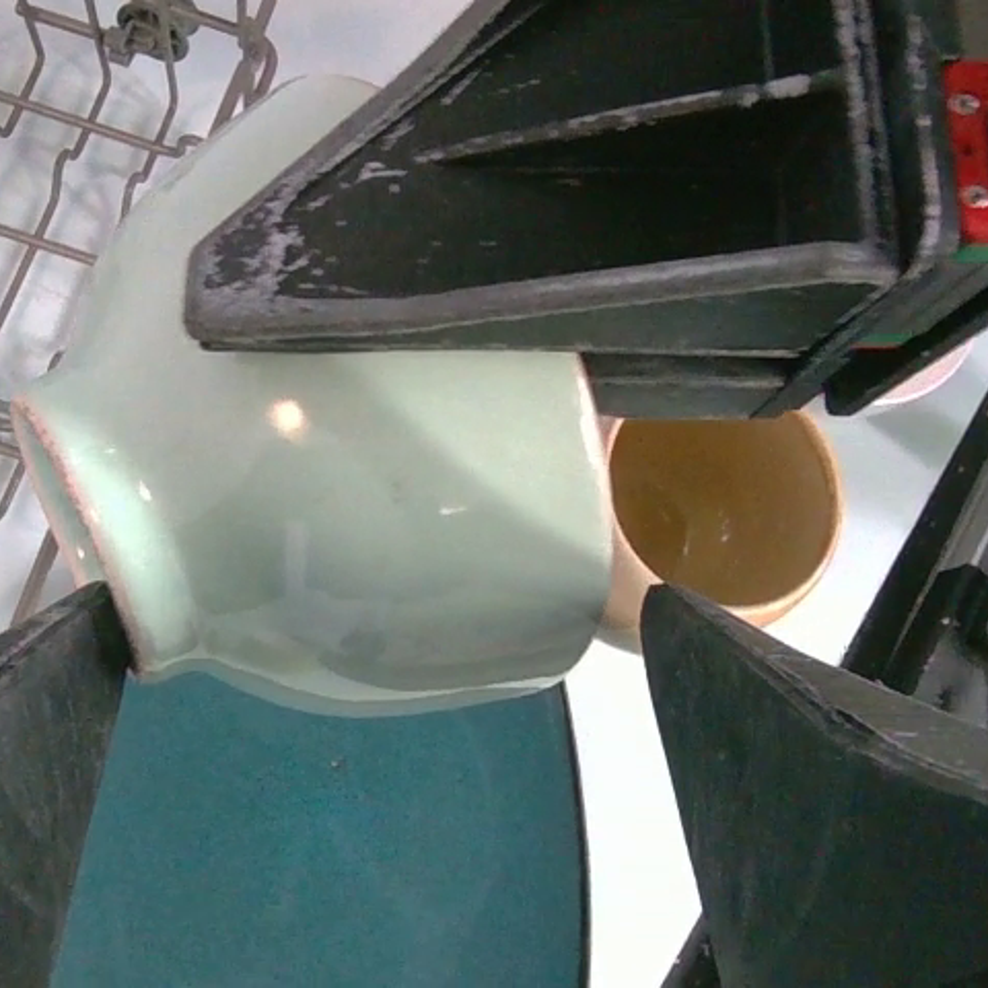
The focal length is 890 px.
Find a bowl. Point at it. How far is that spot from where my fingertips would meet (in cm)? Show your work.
Where the fingertips would meet: pixel (380, 601), depth ≈ 14.9 cm
Bowl: pixel (340, 517), depth ≈ 11.9 cm
Forward = object depth − fingertip depth = 11.9 − 14.9 = -3.0 cm
Right of the fingertips ≈ -0.5 cm
Down from the fingertips ≈ -1.5 cm
Distance = √(forward² + right² + down²) = √((-3.0)² + (-0.5)² + (-1.5)²) = 3.4 cm
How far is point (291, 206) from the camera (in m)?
0.110
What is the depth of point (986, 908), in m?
0.063
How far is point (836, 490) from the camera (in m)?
0.291
